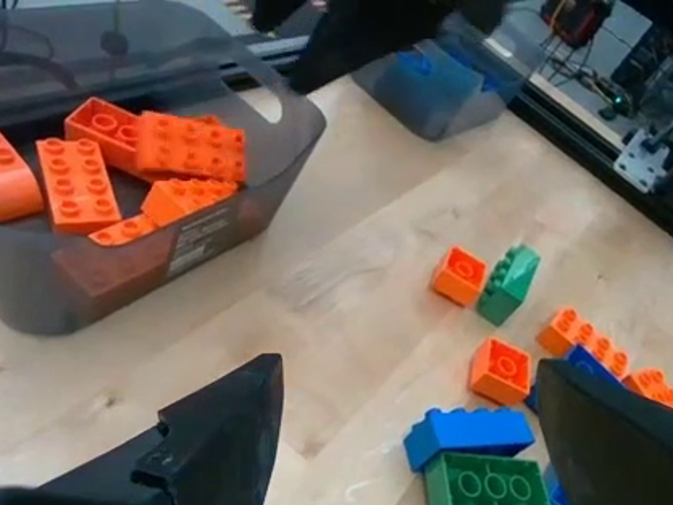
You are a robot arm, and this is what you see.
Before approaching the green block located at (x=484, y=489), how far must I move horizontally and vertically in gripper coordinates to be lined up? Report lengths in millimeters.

To line the gripper up with the green block located at (x=484, y=489) in its own frame, it should move 54 millimeters to the right and 134 millimeters down.

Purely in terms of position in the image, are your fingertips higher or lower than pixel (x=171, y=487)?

The fingertips are higher in the image.

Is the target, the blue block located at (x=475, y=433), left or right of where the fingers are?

In this image, the blue block located at (x=475, y=433) sits on the gripper's right.

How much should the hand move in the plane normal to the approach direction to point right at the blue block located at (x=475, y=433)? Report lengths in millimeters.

To center the blue block located at (x=475, y=433) on the tool axis, the gripper moves 50 millimeters to the right and 110 millimeters down.

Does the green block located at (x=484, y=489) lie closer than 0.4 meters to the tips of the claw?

Yes.

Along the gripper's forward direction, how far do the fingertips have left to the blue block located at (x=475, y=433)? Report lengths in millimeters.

For the fingertips to be even with the blue block located at (x=475, y=433), the arm must advance 142 millimeters.

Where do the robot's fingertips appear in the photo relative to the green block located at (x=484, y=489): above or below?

In the photo, the robot's fingertips are above the green block located at (x=484, y=489).

